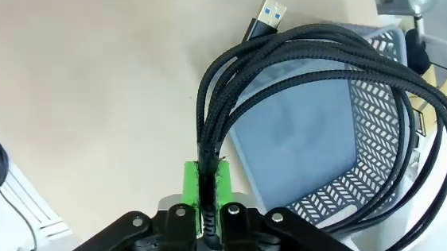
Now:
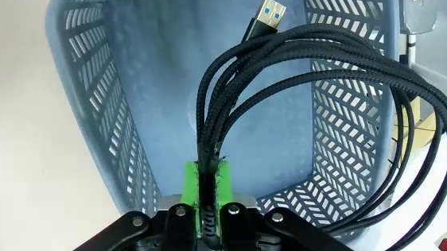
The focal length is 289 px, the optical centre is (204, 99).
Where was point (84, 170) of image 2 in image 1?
hidden
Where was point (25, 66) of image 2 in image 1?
[152, 126]
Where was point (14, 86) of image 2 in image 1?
[144, 142]
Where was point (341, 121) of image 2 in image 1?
[374, 124]
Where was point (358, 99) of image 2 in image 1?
[384, 111]
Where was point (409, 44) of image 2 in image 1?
[416, 18]
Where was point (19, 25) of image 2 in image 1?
[144, 98]
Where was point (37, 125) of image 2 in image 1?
[165, 165]
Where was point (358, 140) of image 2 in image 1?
[387, 136]
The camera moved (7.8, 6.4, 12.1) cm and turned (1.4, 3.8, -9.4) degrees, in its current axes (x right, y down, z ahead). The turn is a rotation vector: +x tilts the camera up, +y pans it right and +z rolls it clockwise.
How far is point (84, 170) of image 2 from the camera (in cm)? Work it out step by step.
Same point in image 1: hidden, so can't triangulate
Depth by eye ≈ 29.8 cm
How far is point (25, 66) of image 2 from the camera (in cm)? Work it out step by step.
Same point in image 1: (152, 126)
Lens distortion: too large to triangulate
Depth by eye ≈ 24.4 cm
